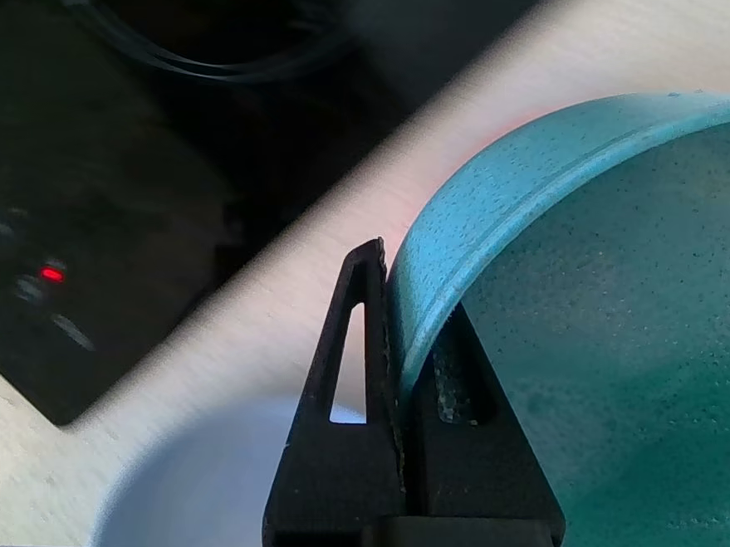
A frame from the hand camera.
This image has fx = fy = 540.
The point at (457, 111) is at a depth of 31.7 cm.
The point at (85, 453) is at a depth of 28.1 cm.
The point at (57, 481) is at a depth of 27.9 cm.
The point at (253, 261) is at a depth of 29.8 cm.
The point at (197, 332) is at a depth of 29.3 cm.
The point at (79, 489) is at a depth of 28.1 cm.
